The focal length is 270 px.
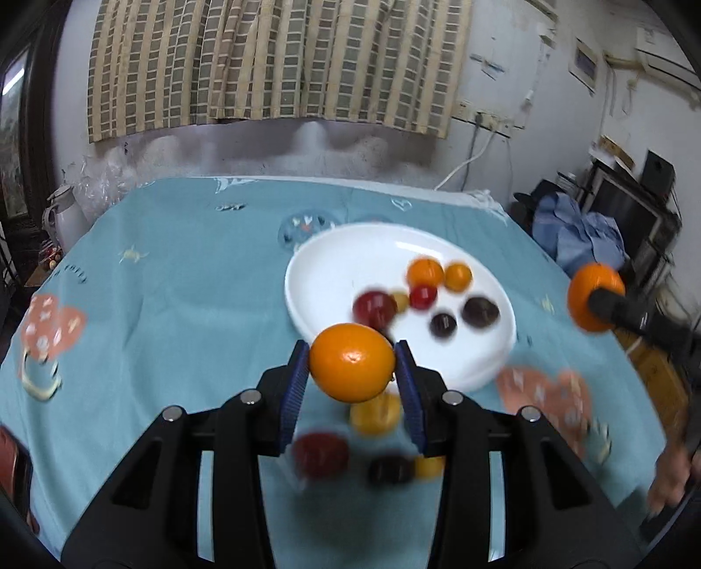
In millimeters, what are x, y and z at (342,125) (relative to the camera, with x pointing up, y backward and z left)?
(572, -896, 29)

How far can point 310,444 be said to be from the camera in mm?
150

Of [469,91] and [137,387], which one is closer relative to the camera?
[137,387]

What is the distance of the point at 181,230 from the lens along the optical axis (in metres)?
0.34

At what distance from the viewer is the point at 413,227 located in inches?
17.78

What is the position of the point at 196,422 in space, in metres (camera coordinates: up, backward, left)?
(-0.045, -0.065, 0.048)

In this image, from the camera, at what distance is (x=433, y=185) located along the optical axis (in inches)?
43.07

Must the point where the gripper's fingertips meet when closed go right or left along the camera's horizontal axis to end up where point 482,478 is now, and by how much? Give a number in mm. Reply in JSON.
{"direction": "right", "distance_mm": 29}

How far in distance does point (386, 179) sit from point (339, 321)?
0.93 meters

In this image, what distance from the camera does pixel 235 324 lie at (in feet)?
0.80

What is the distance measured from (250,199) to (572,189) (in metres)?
1.47

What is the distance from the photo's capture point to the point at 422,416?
0.07 m

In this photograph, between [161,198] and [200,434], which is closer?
[200,434]

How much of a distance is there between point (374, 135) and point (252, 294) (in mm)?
894

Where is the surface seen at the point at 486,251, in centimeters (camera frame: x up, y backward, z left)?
(4.4, -41.4, -23.0)

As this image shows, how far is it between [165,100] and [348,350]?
3.578 ft

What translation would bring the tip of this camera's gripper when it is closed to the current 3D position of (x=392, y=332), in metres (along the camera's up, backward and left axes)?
(-0.020, -0.133, -0.042)

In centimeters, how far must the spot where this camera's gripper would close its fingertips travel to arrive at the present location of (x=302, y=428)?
10.0

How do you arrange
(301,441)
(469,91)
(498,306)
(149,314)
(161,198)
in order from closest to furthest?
(301,441)
(149,314)
(498,306)
(161,198)
(469,91)

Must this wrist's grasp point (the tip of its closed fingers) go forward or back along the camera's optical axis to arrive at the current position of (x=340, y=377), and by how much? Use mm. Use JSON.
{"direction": "back", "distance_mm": 28}

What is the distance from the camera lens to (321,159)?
97.1 cm

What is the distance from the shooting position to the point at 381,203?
0.51 meters

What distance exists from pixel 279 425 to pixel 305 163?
104.0 centimetres

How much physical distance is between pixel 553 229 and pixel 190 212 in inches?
46.45

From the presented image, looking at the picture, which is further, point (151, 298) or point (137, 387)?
point (151, 298)

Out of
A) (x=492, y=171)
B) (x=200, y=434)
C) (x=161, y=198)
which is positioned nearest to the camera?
(x=200, y=434)

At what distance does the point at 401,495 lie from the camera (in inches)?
5.64
